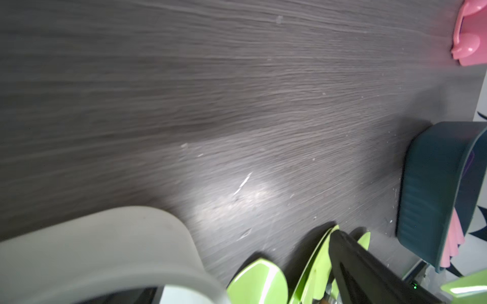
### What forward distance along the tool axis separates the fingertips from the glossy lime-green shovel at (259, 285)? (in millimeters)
around 27 mm

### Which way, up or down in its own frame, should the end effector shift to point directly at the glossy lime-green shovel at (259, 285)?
down

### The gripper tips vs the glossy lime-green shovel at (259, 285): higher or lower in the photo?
higher

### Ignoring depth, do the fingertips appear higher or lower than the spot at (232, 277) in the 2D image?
higher

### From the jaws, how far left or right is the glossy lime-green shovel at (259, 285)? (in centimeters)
right by 1.1 cm

